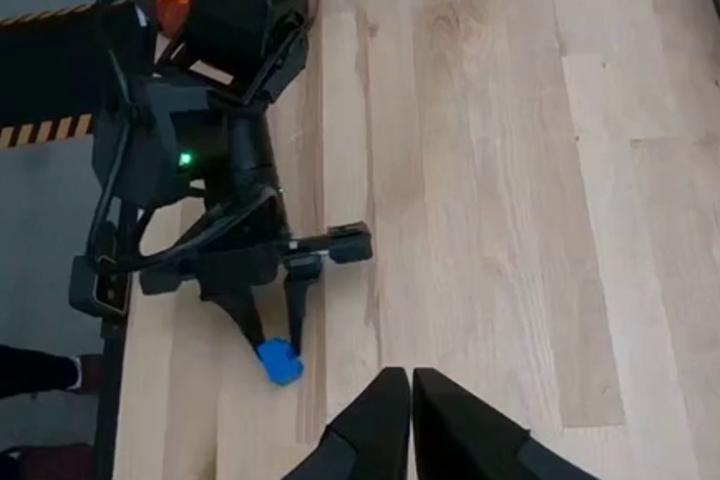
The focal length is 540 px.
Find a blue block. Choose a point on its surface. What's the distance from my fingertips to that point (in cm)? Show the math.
Where the fingertips would meet: at (415, 385), depth ~ 10.9 cm
Blue block: at (284, 369), depth ~ 44.3 cm
Forward = object depth - fingertip depth = 44.3 - 10.9 = 33.4 cm
Right of the fingertips ~ -7.5 cm
Down from the fingertips ~ 4.4 cm
Straight-line distance = sqrt(forward**2 + right**2 + down**2) = sqrt(33.4**2 + (-7.5)**2 + 4.4**2) = 34.5 cm
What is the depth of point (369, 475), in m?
0.062
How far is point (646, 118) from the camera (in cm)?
48.9
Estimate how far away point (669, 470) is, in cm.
40.1
